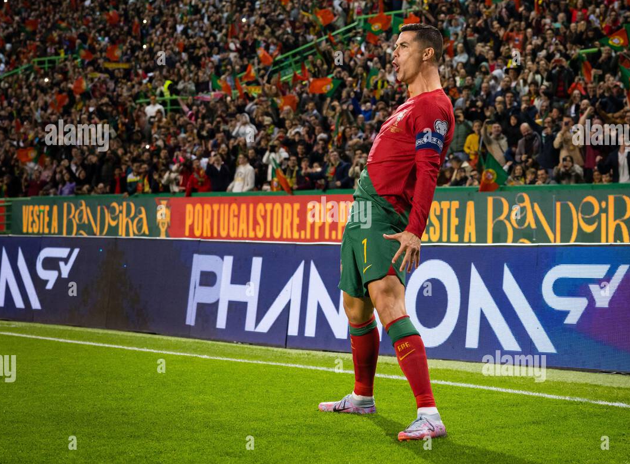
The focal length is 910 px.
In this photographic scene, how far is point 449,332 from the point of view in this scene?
9.25 m

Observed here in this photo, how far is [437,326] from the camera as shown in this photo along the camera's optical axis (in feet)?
30.8

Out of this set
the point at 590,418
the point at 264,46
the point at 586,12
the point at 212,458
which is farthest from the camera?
the point at 264,46

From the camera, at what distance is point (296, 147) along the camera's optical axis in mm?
18785

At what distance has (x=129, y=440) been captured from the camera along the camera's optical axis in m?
5.43

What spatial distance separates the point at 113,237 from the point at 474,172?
637cm

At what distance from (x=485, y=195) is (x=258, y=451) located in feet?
34.8

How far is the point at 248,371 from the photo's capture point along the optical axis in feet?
27.8

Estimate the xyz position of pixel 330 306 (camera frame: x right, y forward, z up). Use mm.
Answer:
(171, 10078, -833)

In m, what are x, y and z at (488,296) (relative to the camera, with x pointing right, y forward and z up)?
(1.74, 9.06, -0.64)

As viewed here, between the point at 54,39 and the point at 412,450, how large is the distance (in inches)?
1183

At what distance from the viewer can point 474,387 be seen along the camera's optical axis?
294 inches

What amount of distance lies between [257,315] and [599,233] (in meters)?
5.96

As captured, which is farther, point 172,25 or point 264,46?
point 172,25

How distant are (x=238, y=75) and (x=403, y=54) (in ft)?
61.8

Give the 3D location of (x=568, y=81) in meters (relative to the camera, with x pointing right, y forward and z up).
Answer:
(4.40, 15.68, 2.61)

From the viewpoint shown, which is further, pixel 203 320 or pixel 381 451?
pixel 203 320

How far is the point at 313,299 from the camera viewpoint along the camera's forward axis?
10318mm

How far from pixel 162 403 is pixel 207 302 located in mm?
4620

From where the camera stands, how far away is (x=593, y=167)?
1440cm

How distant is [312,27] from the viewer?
23875 millimetres

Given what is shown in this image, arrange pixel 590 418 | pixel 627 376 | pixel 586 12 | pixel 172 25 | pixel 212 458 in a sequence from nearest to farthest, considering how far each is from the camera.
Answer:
pixel 212 458
pixel 590 418
pixel 627 376
pixel 586 12
pixel 172 25

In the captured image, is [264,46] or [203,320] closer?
[203,320]
